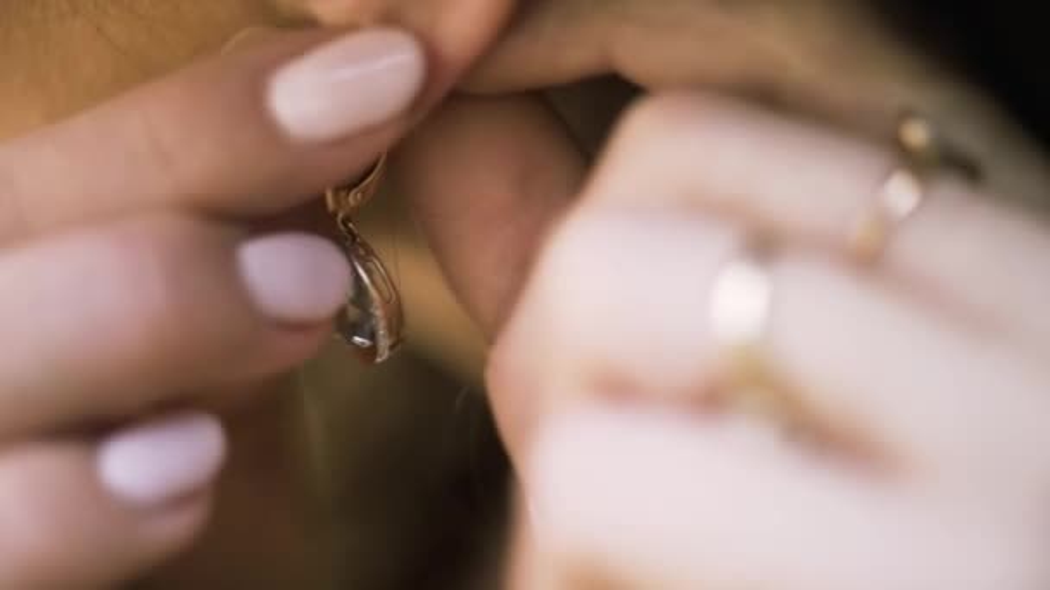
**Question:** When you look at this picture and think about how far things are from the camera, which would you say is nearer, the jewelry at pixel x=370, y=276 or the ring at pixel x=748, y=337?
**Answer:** the ring

